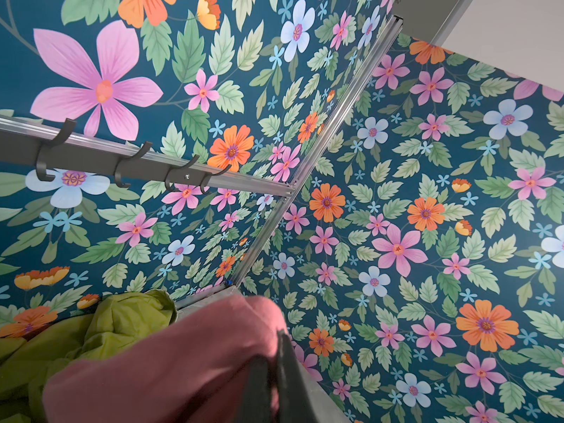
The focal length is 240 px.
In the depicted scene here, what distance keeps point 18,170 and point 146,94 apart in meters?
0.16

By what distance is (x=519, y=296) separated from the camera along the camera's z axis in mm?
580

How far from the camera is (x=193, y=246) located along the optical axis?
2.010 feet

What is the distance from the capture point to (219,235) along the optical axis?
2.233 feet

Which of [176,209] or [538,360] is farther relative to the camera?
[538,360]

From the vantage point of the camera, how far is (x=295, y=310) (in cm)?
85.5

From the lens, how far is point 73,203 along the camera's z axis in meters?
0.33

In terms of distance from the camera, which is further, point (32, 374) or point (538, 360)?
point (538, 360)

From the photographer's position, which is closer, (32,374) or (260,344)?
(260,344)

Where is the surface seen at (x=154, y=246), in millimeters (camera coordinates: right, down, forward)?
(-276, 72, 503)

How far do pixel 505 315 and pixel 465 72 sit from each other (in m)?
0.58

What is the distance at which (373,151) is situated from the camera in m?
0.72

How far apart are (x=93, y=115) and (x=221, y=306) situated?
0.31 meters

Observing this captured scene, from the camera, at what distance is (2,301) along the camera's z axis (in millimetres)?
326

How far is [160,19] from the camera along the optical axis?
27.2cm

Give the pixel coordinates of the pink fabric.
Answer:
(171, 366)

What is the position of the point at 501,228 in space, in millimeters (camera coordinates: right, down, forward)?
(546, 41, 592)

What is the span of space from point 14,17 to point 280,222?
737mm
